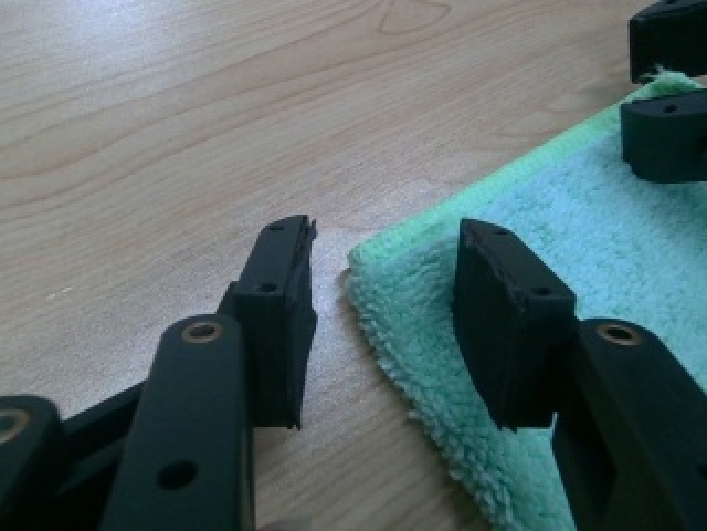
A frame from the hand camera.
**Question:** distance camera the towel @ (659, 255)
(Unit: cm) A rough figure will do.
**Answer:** 12 cm

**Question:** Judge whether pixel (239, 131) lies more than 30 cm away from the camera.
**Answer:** no

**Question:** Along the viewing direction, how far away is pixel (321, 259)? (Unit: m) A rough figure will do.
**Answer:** 0.12 m

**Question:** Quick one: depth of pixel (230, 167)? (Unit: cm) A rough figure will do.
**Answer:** 12 cm

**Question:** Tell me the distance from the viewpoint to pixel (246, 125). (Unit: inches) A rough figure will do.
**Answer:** 5 in

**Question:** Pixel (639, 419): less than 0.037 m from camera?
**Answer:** no

